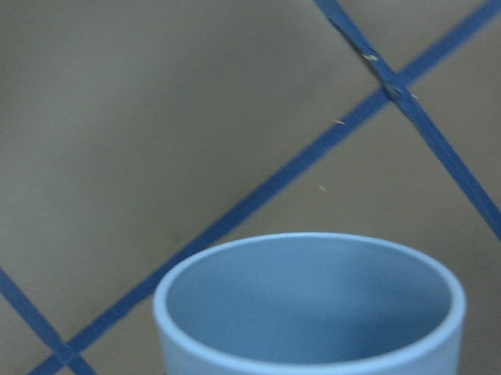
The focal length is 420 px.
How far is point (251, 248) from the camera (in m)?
0.15
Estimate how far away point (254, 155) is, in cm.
23.5
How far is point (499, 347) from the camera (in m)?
0.25
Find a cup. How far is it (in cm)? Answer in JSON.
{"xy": [295, 333], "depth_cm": 14.7}
